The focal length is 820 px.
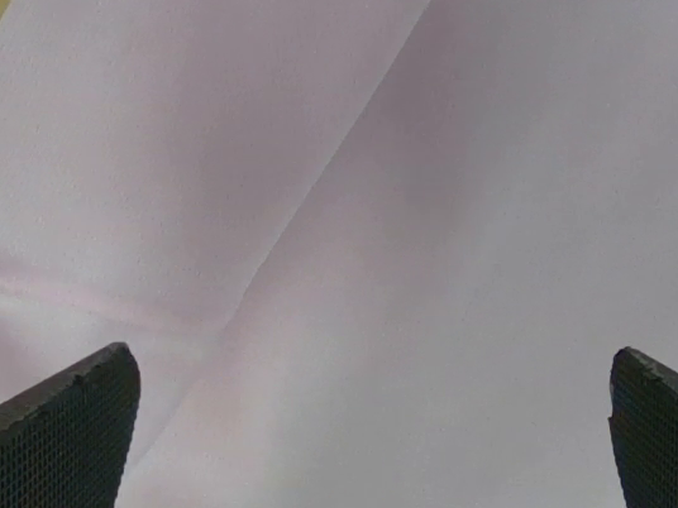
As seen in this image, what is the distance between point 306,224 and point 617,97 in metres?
0.085

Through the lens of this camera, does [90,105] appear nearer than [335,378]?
Yes

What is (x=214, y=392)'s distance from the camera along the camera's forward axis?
0.739 feet

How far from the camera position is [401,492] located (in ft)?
0.773

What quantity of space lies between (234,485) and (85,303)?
66 millimetres

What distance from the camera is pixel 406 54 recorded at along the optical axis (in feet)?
0.660

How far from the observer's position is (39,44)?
198 millimetres

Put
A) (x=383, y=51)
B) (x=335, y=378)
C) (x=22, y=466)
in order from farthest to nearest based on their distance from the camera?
(x=335, y=378)
(x=383, y=51)
(x=22, y=466)

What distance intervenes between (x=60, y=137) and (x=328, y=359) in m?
0.089

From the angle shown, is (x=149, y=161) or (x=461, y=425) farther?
(x=461, y=425)

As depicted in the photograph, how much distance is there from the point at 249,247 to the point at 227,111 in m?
0.035

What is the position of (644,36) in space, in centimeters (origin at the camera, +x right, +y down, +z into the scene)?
(7.6, -5.4, 20.1)

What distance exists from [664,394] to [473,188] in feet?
0.330

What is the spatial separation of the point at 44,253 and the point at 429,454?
11.8cm

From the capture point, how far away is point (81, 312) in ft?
0.714

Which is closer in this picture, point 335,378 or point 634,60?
point 634,60

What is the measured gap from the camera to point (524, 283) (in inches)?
8.61

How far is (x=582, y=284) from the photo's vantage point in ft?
0.719

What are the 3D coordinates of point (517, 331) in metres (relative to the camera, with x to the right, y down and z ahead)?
(0.049, 0.021, 0.223)

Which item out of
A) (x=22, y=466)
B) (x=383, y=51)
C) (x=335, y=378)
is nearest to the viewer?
(x=22, y=466)

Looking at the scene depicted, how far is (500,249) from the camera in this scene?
8.50 inches

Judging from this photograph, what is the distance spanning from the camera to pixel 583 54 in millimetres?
202

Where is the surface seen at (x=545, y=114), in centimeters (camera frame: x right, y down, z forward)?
(5.2, -3.5, 20.6)
